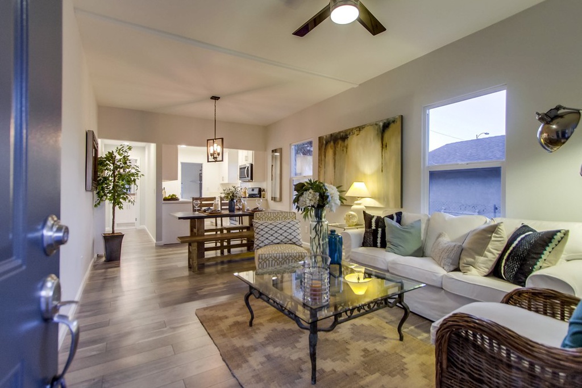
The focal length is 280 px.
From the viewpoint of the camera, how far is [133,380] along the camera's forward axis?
5.74 ft

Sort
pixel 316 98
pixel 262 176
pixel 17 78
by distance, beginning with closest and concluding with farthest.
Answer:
1. pixel 17 78
2. pixel 316 98
3. pixel 262 176

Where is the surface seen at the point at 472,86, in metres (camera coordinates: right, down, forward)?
(1.94, -1.15, 3.01)

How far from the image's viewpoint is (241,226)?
500cm

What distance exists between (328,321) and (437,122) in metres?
2.66

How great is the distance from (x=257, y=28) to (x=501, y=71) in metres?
2.47

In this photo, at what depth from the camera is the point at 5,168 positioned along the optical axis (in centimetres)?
43

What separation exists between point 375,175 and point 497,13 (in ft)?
7.02

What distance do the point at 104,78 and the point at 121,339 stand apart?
3681 mm

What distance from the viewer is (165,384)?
171 centimetres

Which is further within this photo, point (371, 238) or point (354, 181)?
point (354, 181)

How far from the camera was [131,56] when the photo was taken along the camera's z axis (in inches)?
136

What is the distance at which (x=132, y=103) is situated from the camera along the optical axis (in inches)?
206

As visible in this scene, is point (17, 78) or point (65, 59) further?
point (65, 59)

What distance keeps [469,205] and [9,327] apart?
3.61m

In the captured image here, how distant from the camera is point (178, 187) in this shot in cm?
892

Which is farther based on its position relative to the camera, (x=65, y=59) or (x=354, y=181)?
(x=354, y=181)

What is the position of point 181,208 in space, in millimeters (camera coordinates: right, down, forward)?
(-2418, 312, 6172)

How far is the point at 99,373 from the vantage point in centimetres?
181

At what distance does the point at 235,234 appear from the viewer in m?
4.54

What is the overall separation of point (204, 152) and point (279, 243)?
22.2ft

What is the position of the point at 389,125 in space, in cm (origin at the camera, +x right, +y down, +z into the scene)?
(134, -93, 382)

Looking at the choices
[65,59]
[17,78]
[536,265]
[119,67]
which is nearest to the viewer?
[17,78]
